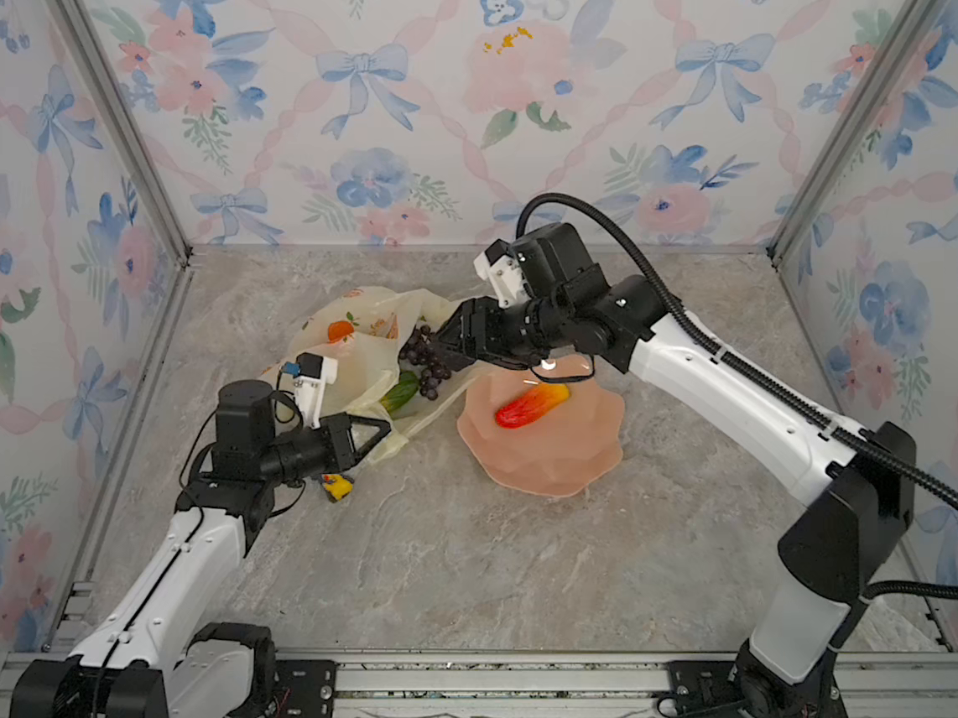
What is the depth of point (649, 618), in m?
0.818
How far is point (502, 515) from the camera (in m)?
0.906
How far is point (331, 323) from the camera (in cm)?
102.1
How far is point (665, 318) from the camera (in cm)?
56.1
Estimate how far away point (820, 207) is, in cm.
116.5
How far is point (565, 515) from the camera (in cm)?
90.8
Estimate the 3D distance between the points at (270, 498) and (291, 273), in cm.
62.2
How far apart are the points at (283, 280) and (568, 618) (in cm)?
76.4
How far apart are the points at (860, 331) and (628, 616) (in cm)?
63.2
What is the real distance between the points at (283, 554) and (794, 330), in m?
0.958
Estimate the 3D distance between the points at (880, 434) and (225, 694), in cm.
61.7
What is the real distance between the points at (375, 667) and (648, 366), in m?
0.533
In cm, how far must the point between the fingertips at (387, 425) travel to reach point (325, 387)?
10.4
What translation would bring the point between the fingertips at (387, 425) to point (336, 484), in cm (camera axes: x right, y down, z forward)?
-8.1, 10.1, 9.2
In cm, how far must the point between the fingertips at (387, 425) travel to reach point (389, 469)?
16.1
